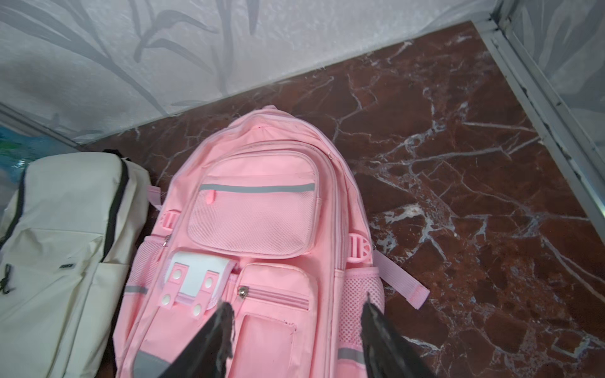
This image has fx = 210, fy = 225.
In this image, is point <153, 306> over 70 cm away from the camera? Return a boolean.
False
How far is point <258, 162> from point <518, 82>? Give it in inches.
About 16.6 in.
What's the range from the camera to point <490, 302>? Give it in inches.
About 9.5 in.
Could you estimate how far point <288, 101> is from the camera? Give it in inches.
About 18.1 in.
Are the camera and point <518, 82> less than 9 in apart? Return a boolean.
False
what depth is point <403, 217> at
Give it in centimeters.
About 30.2 cm.
